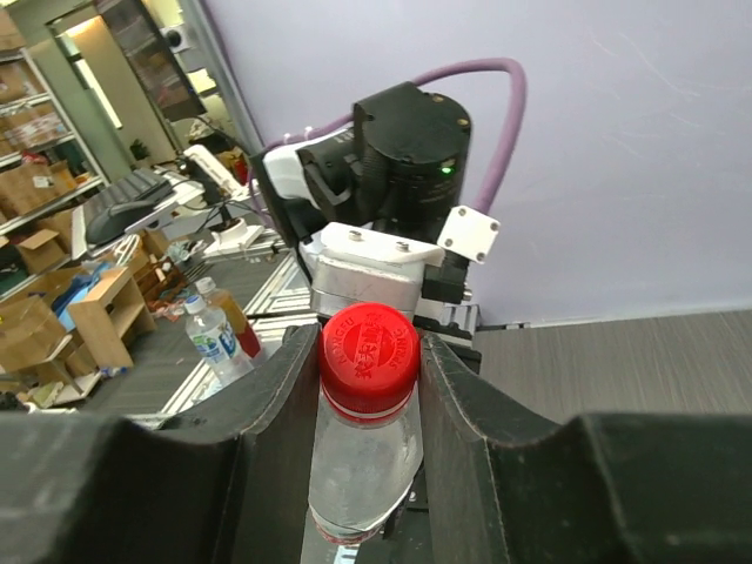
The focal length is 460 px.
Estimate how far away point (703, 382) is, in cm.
57.8
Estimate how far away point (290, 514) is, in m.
0.09
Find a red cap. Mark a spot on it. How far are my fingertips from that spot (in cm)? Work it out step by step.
Where the fingertips would meet: at (369, 337), depth ≈ 14.9 cm
Red cap: at (370, 344), depth ≈ 13.2 cm
Forward = object depth - fingertip depth = 13.2 - 14.9 = -1.7 cm
Right of the fingertips ≈ 0.1 cm
Down from the fingertips ≈ 0.0 cm
Straight-line distance = sqrt(forward^2 + right^2 + down^2) = sqrt((-1.7)^2 + 0.1^2 + 0.0^2) = 1.7 cm
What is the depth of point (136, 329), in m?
2.99
